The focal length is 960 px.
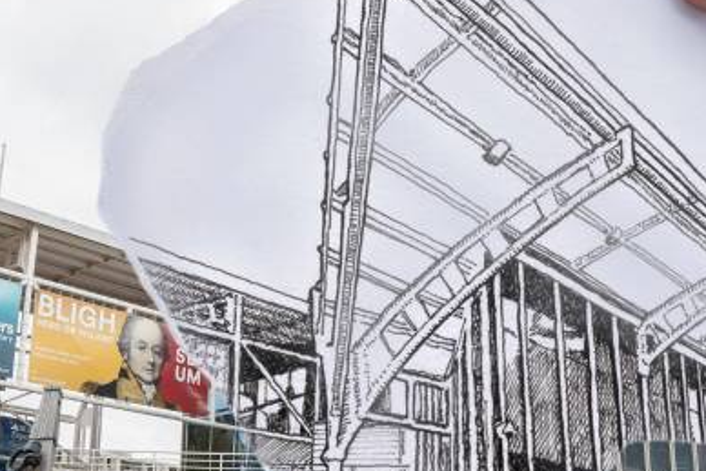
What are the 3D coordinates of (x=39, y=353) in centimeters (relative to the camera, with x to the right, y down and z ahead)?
(-893, 339, 2709)

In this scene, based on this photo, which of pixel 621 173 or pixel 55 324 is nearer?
pixel 621 173

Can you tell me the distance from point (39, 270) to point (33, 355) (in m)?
7.32

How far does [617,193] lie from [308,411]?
0.44 meters

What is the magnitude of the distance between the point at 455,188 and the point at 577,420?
0.35m

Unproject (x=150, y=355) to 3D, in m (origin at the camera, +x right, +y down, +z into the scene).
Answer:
(-6.12, 3.64, 28.71)

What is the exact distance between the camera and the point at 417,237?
1.16 metres

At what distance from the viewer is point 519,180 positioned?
1156 millimetres

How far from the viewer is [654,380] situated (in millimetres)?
1231

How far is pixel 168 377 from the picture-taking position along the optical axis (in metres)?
28.7

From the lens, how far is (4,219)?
28538 millimetres

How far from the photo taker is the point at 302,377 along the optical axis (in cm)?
115

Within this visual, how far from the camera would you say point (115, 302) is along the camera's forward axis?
2900cm

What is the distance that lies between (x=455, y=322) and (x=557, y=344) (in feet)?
0.54

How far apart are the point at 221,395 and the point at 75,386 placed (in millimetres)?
27484

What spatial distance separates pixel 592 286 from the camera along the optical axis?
46.1 inches

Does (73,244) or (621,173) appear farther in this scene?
(73,244)

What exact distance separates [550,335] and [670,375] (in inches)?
6.7

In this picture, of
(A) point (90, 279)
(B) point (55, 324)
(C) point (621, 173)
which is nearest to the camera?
(C) point (621, 173)

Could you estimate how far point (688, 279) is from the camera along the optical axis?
1157 mm

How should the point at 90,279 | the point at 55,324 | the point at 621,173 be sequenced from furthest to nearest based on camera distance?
the point at 90,279 → the point at 55,324 → the point at 621,173

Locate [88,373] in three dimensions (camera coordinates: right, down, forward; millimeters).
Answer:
(-7719, 4052, 27723)

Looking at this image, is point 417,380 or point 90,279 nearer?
point 417,380
